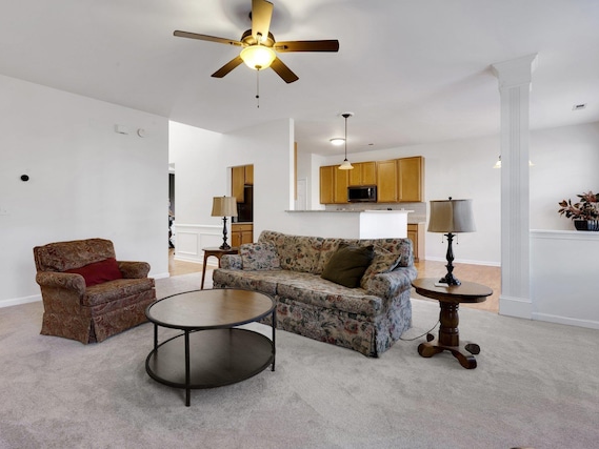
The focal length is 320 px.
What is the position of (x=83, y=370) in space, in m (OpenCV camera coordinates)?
(-1.48, 1.00, 2.13)

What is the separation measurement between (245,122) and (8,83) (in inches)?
120

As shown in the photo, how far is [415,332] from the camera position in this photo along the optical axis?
2.94 meters

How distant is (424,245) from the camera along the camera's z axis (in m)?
7.29

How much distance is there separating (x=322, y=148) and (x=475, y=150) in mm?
3186

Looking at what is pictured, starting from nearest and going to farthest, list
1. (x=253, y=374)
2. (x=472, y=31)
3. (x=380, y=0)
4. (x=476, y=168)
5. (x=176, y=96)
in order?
(x=253, y=374)
(x=380, y=0)
(x=472, y=31)
(x=176, y=96)
(x=476, y=168)

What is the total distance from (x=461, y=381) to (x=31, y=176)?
479 centimetres

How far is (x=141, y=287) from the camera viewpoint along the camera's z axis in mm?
2982

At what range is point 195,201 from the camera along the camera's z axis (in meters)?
6.65

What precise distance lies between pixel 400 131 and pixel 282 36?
154 inches

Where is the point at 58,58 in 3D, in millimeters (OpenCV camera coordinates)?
(-2426, -1671, 3108)

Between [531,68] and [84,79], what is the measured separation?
4.78 metres

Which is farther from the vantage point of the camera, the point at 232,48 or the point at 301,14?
the point at 232,48

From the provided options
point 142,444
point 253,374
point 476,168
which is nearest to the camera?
point 142,444

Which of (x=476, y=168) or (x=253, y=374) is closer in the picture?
(x=253, y=374)

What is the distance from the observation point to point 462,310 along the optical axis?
11.9 feet

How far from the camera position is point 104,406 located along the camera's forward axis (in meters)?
1.74

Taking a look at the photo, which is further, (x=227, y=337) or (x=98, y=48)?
(x=98, y=48)

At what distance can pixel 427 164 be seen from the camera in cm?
720

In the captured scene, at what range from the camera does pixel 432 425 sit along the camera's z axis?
1.67 metres

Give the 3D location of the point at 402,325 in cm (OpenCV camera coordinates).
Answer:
(90, 89, 286)

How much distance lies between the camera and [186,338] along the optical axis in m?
1.74

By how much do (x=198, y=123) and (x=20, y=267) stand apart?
3.26m
